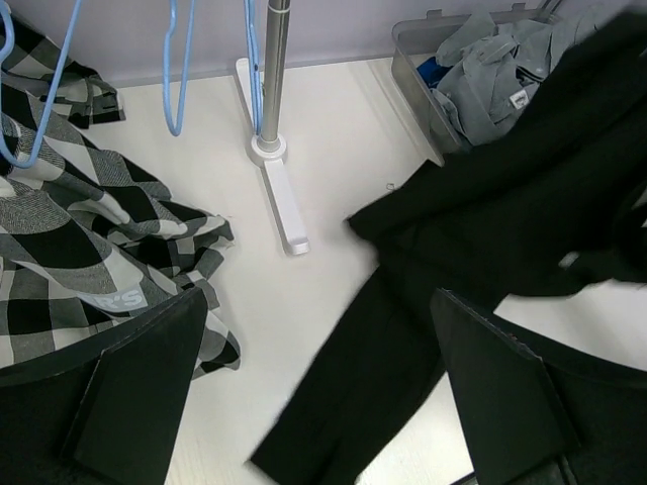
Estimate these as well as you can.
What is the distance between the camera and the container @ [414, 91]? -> 69.9 centimetres
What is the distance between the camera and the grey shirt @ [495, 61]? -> 63.4 centimetres
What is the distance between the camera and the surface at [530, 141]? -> 40.6 centimetres
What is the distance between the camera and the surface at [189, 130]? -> 62.4 centimetres
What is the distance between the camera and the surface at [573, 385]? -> 6.7 centimetres
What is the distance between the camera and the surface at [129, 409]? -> 9.0 centimetres
